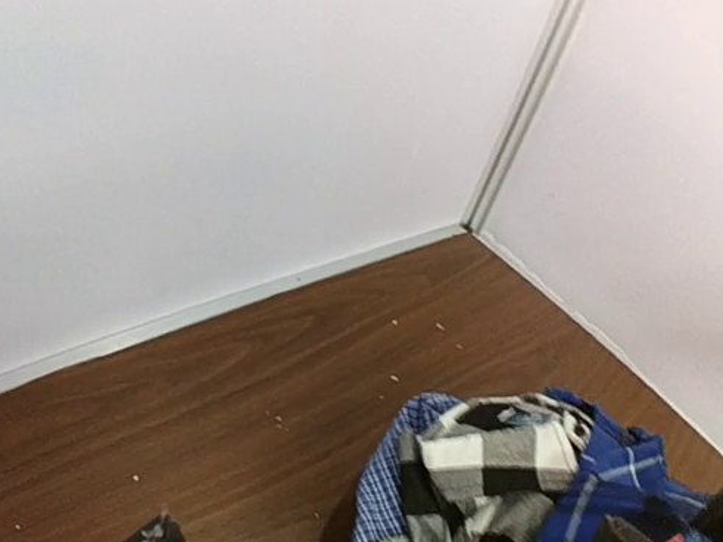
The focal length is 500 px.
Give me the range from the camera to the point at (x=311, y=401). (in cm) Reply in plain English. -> From the lens, the point at (x=311, y=401) is about 46.6 cm away.
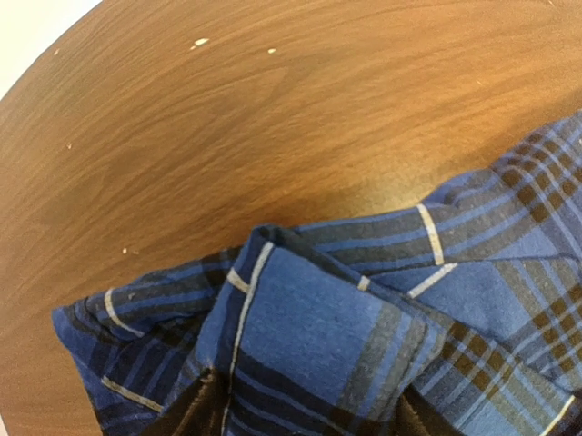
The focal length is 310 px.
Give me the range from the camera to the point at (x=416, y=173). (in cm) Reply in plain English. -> From the lens, the point at (x=416, y=173) is about 13.2 cm away.
